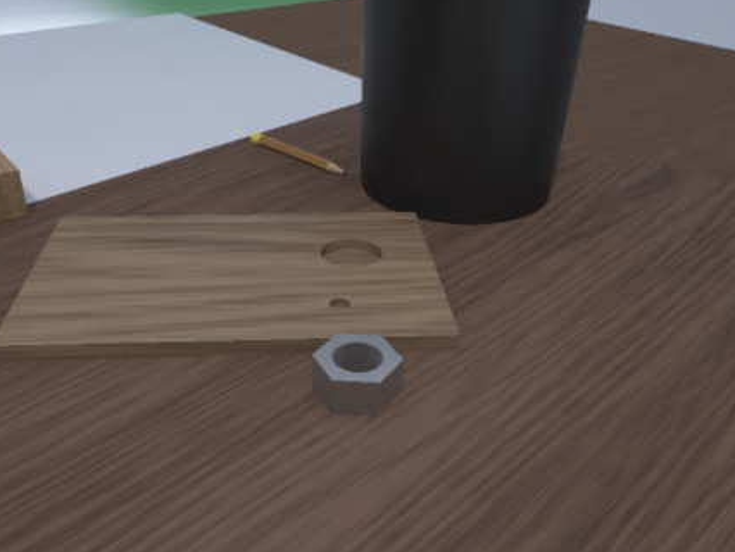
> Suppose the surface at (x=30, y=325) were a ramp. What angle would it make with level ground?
0 degrees
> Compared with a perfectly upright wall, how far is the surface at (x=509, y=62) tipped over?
1 degree
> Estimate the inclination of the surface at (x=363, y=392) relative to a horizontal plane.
90 degrees
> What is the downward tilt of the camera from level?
30 degrees
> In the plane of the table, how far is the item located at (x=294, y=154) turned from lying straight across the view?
43 degrees
